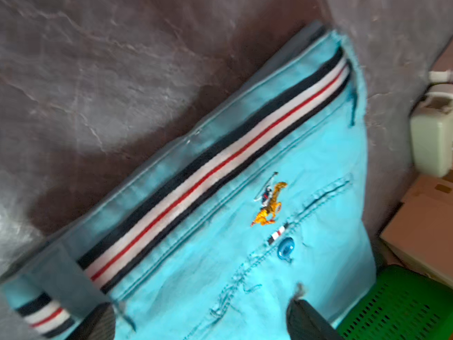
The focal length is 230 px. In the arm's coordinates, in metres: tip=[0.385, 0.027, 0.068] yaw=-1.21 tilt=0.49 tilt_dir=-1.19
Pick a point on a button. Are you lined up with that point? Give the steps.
Button: pixel (286, 246)
Where the gripper would land: (176, 263)
Error right in the picture ≈ 0.087 m
Error up in the picture ≈ -0.030 m (measured in the arm's xy plane; from this camera angle, the point appears above the landing spot)
Picture right, in the arm's axes = (cos(yaw), sin(yaw)) = (cos(-1.21), sin(-1.21)) = (0.353, -0.936)
Picture up, in the arm's axes = (-sin(yaw), cos(yaw)) = (0.936, 0.353)
Move = error right × picture right + error up × picture up = 0.087 × (0.353, -0.936) + (-0.030) × (0.936, 0.353) = (0.003, -0.092) m
New position = tip + move = (0.385, 0.027) + (0.003, -0.092) = (0.388, -0.065) m
Length of the move = √(0.003² + (-0.092)²) = 0.092 m
Lined up (within 0.02 m)? 0.092 ≥ 0.02, so no
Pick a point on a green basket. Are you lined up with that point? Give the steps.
Green basket: pixel (401, 322)
Where the gripper would land: (176, 263)
Error right in the picture ≈ 0.286 m
Error up in the picture ≈ -0.200 m
Picture right, in the arm's axes = (cos(yaw), sin(yaw)) = (cos(-1.21), sin(-1.21)) = (0.353, -0.936)
Picture up, in the arm's axes = (-sin(yaw), cos(yaw)) = (0.936, 0.353)
Move = error right × picture right + error up × picture up = 0.286 × (0.353, -0.936) + (-0.200) × (0.936, 0.353) = (-0.086, -0.338) m
New position = tip + move = (0.385, 0.027) + (-0.086, -0.338) = (0.299, -0.311) m
Length of the move = √((-0.086)² + (-0.338)²) = 0.349 m
Lined up (within 0.02 m)? 0.349 ≥ 0.02, so no
